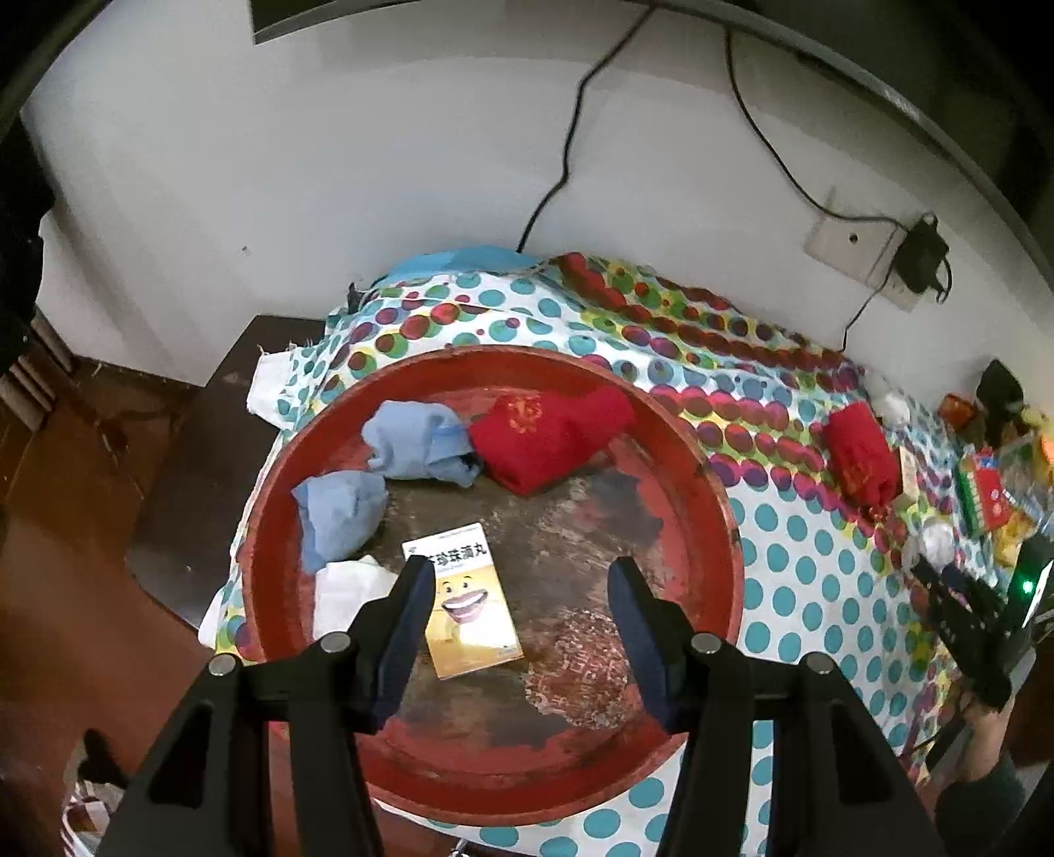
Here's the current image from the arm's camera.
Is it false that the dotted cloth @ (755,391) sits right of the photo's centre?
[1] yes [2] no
2
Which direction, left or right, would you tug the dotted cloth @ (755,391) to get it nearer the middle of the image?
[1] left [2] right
1
